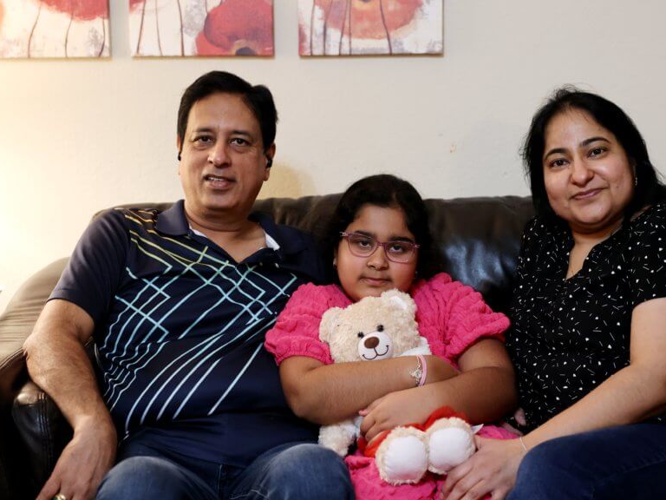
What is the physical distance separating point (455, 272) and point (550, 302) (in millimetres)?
388

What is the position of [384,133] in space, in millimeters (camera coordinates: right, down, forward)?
(166, -373, 2113)

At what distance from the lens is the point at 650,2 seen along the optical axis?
202 cm

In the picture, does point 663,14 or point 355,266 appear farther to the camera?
point 663,14

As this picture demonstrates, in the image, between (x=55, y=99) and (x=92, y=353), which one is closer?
(x=92, y=353)

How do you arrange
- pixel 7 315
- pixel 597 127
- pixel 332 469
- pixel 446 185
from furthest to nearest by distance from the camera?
1. pixel 446 185
2. pixel 7 315
3. pixel 597 127
4. pixel 332 469

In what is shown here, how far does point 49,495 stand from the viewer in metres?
1.24

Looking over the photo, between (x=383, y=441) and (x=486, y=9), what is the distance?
143 centimetres

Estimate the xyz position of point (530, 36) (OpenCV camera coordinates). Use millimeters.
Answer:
(619, -671, 2049)

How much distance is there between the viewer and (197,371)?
144 centimetres

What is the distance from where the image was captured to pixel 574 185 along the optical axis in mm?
1384

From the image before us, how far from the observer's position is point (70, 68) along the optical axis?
2.15 metres

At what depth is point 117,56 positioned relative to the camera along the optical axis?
2.13m

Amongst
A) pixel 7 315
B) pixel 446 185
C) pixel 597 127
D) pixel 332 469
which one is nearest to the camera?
pixel 332 469

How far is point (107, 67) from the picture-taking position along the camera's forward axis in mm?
2137

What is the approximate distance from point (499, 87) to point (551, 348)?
99cm

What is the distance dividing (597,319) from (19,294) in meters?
1.48

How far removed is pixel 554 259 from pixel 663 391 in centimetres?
41

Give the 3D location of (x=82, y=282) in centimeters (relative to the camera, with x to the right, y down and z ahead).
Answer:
(-56, 7, 151)

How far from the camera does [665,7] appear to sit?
79.4 inches

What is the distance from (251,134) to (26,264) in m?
1.05

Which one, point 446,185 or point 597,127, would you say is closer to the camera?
point 597,127

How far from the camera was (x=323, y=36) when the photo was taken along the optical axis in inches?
81.1
